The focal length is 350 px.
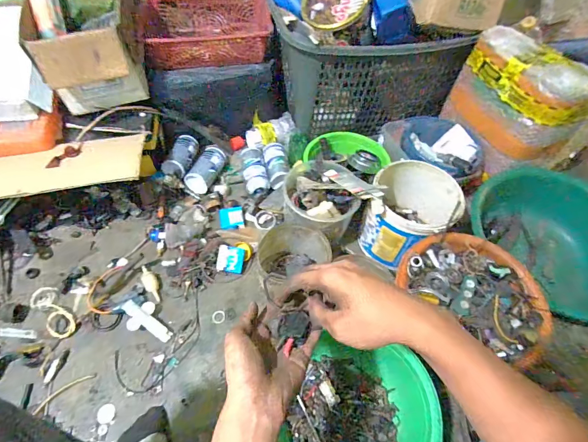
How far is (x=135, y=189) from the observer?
2.881ft

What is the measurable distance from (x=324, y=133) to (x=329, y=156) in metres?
0.077

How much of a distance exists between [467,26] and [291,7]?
0.397m

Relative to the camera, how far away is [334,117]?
964 mm

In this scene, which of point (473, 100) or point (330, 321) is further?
point (473, 100)

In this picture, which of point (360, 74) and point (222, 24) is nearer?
point (360, 74)

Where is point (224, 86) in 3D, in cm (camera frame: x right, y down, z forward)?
(-19.3, -37.0, 94.7)

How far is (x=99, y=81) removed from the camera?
0.779 metres

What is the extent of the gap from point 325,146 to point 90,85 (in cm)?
59.1

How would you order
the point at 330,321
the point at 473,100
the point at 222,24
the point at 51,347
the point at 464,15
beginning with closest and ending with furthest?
the point at 330,321
the point at 51,347
the point at 464,15
the point at 473,100
the point at 222,24

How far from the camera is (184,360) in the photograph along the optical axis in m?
0.700

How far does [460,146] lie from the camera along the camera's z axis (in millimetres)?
893

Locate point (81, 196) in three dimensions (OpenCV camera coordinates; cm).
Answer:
(-53.0, -6.3, 84.4)

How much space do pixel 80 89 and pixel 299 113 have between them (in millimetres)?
547

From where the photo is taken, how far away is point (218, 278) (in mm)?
789

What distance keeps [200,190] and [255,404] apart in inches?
25.70

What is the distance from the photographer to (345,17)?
729 millimetres

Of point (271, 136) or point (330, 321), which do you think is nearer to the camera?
point (330, 321)

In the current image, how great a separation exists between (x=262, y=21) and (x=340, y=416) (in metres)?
1.021

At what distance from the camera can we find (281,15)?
0.817m

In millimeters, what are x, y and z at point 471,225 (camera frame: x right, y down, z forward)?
(392, 9, 793)

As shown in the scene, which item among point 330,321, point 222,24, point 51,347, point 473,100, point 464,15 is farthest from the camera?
point 222,24

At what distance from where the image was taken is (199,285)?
78.1cm
